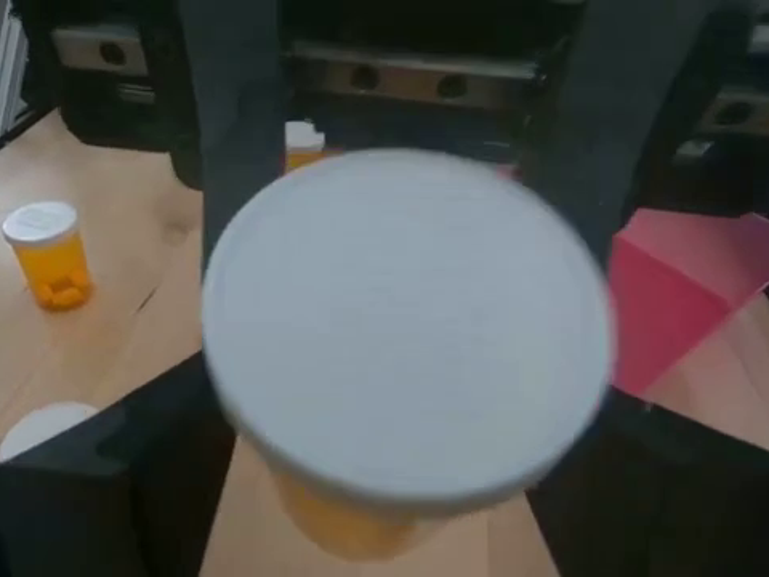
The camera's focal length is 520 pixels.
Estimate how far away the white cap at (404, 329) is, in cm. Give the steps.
True size ≈ 4.9 cm
Edges: (203, 293), (609, 366)
Size in pixels = sqrt((609 - 203)^2 + (366 - 293)^2) = 413 px
Distance = focal length * true size / size in pixels = 520 * 4.9 / 413 = 6.2 cm
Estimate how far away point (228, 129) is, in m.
0.098
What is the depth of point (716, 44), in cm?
9.3
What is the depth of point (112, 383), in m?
0.323
